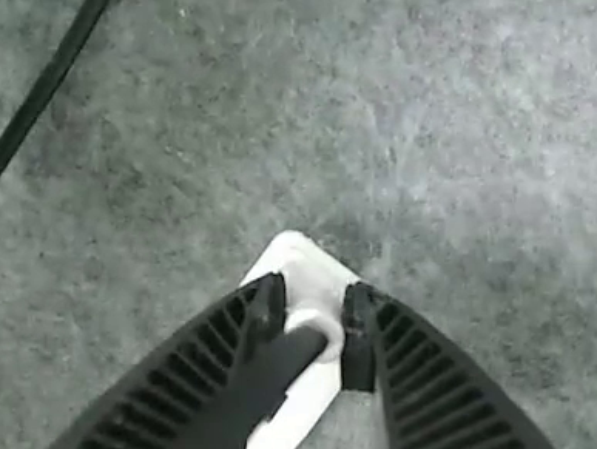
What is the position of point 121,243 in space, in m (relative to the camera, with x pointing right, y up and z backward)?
(-0.043, -0.004, -0.174)

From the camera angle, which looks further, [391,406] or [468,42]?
[468,42]

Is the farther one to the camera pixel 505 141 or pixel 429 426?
pixel 505 141

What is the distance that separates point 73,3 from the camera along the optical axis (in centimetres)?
17.5

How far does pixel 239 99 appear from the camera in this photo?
0.562 ft

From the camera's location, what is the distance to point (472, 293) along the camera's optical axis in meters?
0.17

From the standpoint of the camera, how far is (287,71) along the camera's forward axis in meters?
0.17

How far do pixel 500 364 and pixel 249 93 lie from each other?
0.09m

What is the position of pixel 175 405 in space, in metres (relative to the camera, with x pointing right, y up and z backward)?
(-0.016, -0.024, -0.097)

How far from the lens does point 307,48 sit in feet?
0.56

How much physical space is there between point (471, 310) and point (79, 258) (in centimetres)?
9.5

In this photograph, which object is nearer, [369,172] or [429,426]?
[429,426]

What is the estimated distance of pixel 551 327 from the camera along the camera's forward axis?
0.16 m

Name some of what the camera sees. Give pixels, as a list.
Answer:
- small white plug (298,263)

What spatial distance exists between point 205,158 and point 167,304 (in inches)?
1.44

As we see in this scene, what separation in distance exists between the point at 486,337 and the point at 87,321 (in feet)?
0.31

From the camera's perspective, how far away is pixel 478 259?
16.5cm

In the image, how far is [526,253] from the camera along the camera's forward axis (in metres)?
0.16
